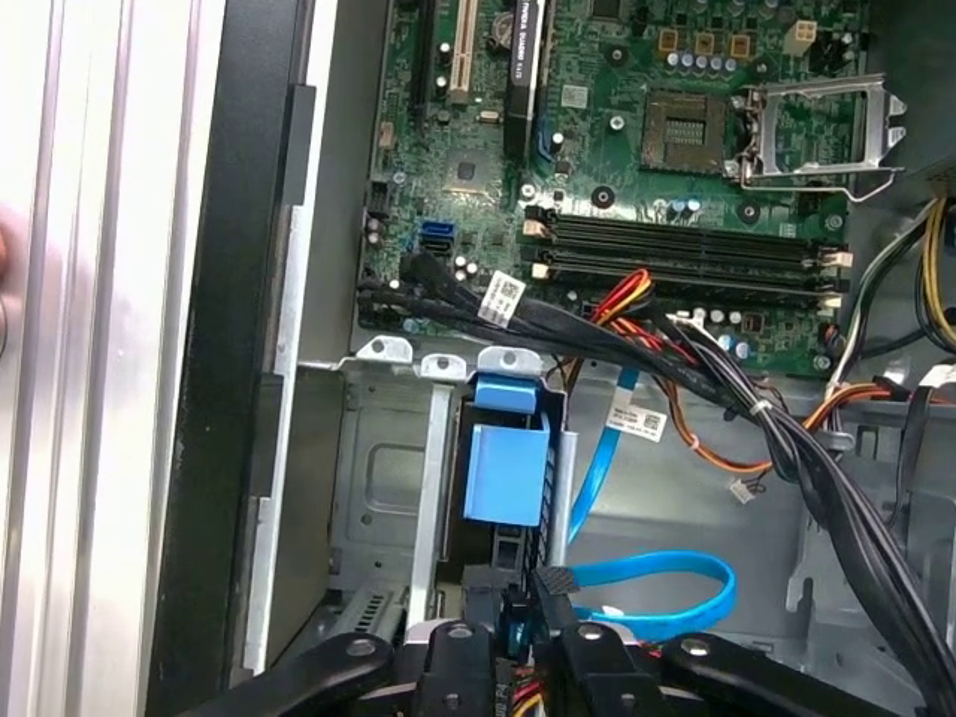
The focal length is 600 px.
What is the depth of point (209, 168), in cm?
14.8
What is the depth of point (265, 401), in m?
0.15
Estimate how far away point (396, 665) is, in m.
0.11
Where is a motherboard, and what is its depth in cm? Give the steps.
Pixel: (569, 145)
Endpoints: (376, 139), (851, 190)
Span in pixels = sqrt((851 - 376)^2 + (190 - 139)^2) = 478 px
Real span ≈ 23.3 cm
Distance from the camera = focal length * real span / span in pixels = 600 * 23.3 / 478 = 29.2 cm
